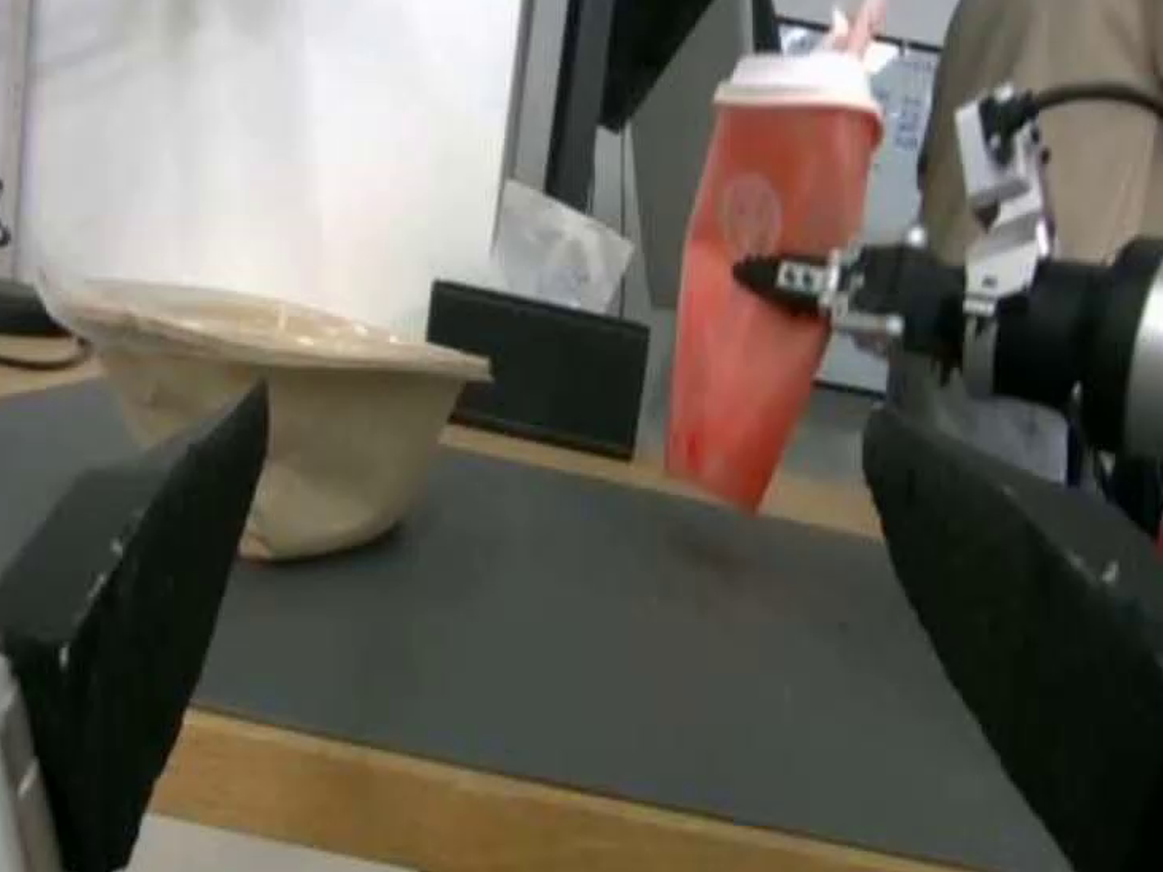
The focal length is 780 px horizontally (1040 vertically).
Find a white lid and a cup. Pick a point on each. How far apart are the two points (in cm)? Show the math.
White lid: pixel (767, 78), depth ≈ 38.6 cm
Cup: pixel (799, 118), depth ≈ 37.9 cm
Offset across the image ≈ 2.2 cm
Depth offset = 38.6 − 37.9 = 0.7 cm
Distance = √(offset across the image² + depth offset²) = √(2.2² + 0.7²) = 2.3 cm
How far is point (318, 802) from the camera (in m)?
0.208
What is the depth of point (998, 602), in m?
0.093
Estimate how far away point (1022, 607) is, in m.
0.089
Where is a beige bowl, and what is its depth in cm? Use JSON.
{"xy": [363, 397], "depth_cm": 28.3}
